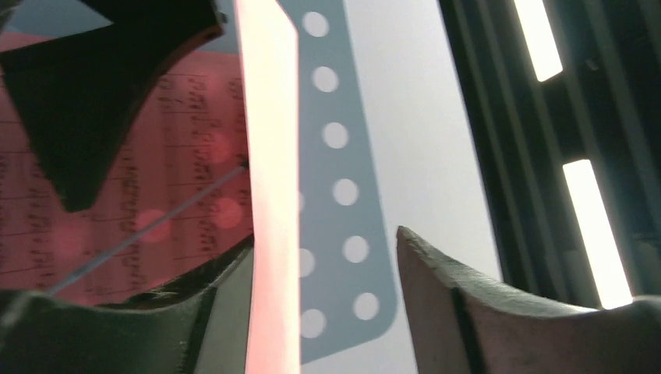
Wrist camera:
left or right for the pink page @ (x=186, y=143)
Left.

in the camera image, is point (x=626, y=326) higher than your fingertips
No.

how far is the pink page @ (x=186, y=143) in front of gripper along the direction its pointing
85 mm.

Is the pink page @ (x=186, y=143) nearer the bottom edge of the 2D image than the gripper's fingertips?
No.

